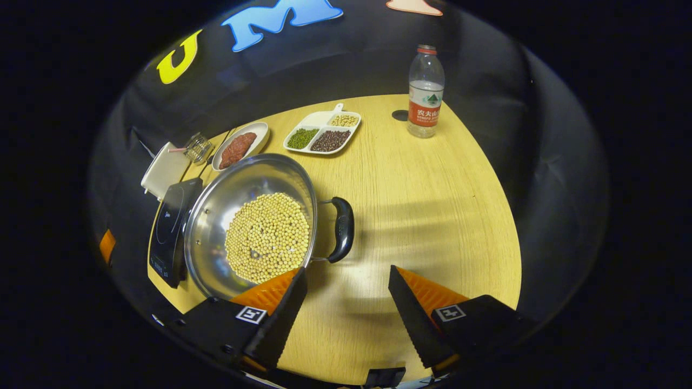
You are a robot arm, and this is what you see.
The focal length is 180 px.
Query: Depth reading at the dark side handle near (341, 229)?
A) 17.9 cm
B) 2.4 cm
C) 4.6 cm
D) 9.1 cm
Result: A)
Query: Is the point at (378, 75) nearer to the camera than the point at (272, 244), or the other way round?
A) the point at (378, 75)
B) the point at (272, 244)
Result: B)
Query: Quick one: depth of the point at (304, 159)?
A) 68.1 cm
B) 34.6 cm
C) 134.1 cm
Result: B)
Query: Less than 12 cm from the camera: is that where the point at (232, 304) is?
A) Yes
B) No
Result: A)
